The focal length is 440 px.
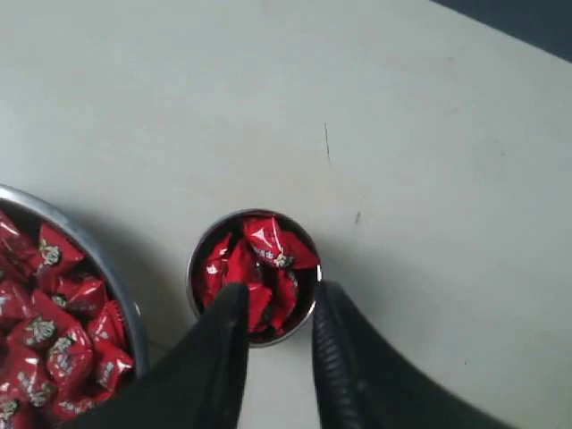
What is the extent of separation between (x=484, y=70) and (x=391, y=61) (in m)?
0.072

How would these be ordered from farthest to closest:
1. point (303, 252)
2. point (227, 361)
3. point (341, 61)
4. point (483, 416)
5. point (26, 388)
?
point (341, 61) → point (26, 388) → point (303, 252) → point (227, 361) → point (483, 416)

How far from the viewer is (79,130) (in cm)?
29.5

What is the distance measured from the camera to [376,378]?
73 millimetres

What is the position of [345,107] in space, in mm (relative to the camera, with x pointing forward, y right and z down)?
(316, 44, -63)

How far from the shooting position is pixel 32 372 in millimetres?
252

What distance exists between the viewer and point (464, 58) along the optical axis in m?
0.331

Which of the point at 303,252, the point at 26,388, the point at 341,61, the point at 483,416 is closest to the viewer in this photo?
the point at 483,416

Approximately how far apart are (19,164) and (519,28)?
1.279 ft

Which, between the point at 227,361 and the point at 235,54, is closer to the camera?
the point at 227,361

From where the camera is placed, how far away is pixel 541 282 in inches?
12.13

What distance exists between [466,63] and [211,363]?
0.321m

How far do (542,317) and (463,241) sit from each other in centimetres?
7.3

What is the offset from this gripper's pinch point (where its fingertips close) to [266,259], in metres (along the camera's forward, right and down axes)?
(0.095, -0.008, 0.000)

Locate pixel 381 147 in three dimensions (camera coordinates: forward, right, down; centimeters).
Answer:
(31.3, 6.9, -3.4)

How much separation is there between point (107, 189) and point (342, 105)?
0.561ft

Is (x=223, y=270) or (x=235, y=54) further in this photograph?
(x=235, y=54)

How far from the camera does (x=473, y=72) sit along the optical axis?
0.330 metres

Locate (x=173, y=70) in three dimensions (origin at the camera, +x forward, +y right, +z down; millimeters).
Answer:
(308, -77, -87)

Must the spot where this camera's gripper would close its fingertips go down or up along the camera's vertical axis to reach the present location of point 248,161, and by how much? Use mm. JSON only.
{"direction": "up", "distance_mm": 55}

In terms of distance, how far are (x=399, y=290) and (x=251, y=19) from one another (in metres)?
0.217

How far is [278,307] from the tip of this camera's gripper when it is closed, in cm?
10.2

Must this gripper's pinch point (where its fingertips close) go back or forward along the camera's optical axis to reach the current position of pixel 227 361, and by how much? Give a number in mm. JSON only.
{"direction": "back", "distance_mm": 36}

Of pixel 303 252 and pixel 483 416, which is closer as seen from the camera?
pixel 483 416

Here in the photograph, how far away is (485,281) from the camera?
11.99 inches

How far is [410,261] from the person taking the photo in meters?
0.302

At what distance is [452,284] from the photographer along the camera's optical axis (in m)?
0.302
